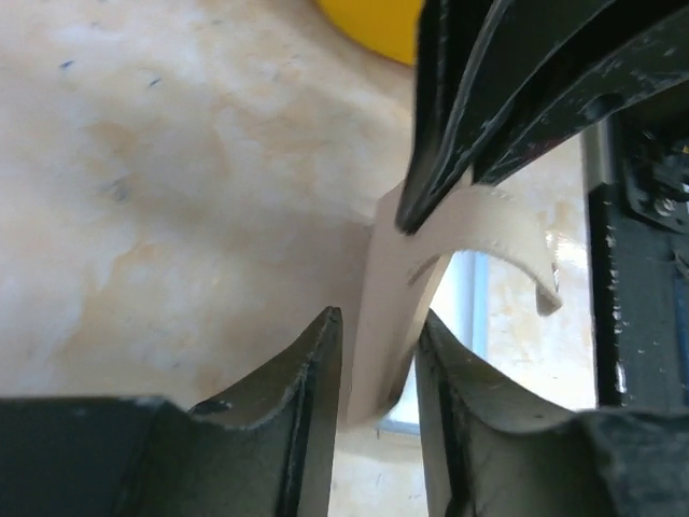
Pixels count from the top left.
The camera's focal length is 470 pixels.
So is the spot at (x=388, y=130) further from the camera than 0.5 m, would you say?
Nope.
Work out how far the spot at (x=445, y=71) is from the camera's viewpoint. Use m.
0.140
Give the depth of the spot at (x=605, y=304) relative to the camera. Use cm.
28.8
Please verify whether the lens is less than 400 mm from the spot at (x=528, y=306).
Yep.
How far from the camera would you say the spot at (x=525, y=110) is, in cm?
12.0
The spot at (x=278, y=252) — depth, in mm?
213
